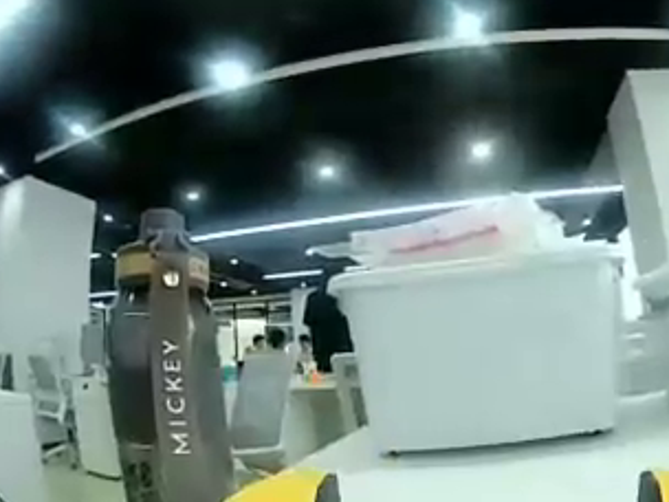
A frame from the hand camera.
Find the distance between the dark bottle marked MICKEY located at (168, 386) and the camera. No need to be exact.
8 inches
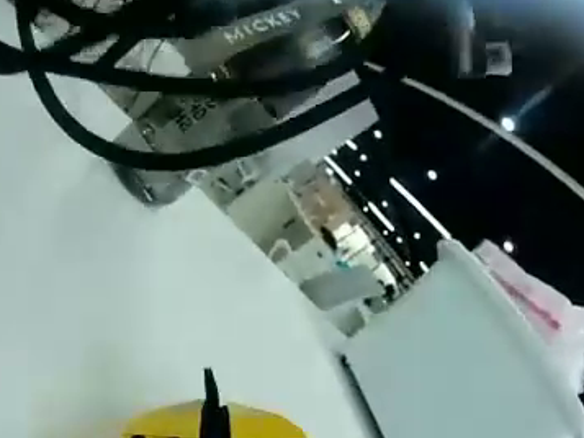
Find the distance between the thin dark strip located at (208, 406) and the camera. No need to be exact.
4 inches
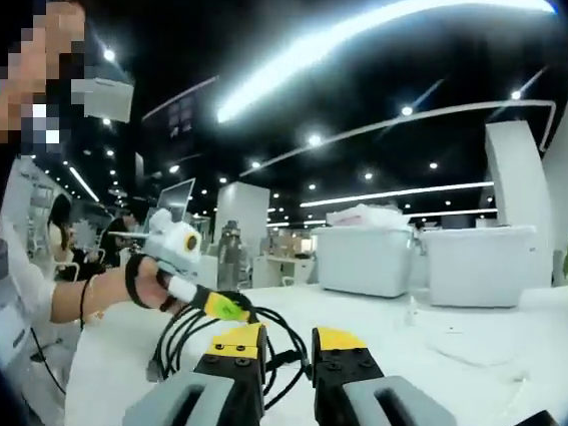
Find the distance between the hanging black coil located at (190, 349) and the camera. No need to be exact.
10 inches
